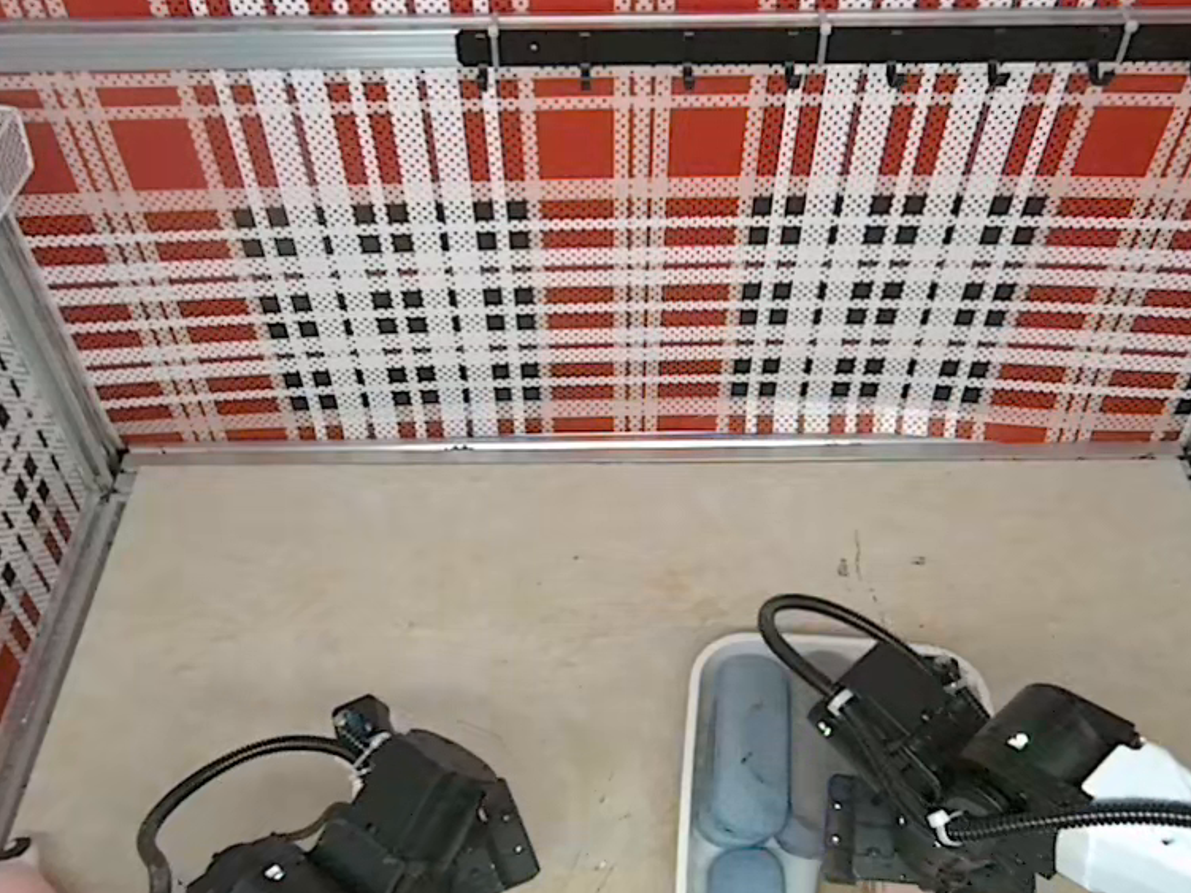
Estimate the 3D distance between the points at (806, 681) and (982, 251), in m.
0.644
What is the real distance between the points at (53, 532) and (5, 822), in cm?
33.7
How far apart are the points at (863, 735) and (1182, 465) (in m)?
0.806
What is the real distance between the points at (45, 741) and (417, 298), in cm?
53.3
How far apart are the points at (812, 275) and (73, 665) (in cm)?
79.3
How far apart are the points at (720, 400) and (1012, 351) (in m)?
0.306
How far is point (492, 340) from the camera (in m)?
1.194
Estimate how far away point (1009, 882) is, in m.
0.704
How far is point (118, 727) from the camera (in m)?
1.047
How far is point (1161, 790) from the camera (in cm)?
52.6
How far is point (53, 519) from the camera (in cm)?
119.4
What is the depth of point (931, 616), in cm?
109.5
